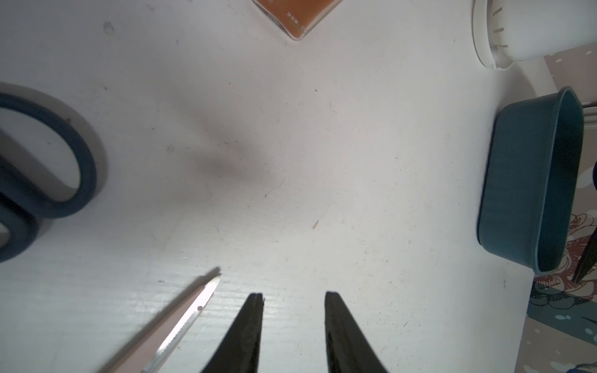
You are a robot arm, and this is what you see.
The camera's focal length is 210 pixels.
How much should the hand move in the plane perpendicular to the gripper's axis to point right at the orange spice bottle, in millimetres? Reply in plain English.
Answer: Shift 1mm to the right and 116mm up.
